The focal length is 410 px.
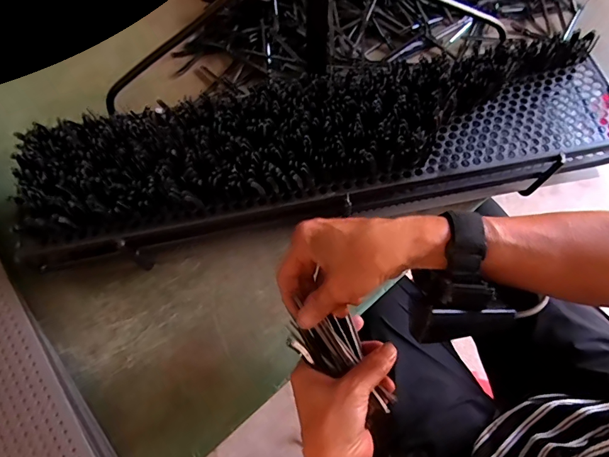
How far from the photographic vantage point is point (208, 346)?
0.430 m

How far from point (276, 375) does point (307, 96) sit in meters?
0.275

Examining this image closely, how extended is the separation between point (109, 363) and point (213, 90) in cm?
35.0

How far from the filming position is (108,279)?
1.504 feet

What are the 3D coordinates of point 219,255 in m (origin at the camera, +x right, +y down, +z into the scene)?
(-0.095, 0.030, 0.466)

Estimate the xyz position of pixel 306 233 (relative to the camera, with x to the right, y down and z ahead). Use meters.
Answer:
(0.001, 0.004, 0.311)

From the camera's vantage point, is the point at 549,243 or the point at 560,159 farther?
the point at 560,159

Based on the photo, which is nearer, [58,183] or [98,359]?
[58,183]

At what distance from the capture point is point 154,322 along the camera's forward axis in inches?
17.31

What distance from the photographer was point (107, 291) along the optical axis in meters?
0.457

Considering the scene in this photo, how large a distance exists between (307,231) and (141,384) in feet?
0.807

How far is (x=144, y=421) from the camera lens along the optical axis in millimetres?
401

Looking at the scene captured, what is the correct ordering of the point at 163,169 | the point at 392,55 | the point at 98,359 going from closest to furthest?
the point at 163,169 → the point at 98,359 → the point at 392,55

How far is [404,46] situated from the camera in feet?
1.832

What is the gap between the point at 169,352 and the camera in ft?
1.403

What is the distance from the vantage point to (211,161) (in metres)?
0.374

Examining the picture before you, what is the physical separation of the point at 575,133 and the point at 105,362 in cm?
52.5

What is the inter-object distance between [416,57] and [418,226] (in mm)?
359

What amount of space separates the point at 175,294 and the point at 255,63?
31.0cm

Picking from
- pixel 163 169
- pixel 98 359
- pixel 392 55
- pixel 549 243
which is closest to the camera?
pixel 549 243

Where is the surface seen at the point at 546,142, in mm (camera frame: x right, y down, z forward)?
(238, -85, 399)

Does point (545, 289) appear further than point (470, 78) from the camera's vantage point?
No

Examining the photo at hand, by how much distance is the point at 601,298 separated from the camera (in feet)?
0.948
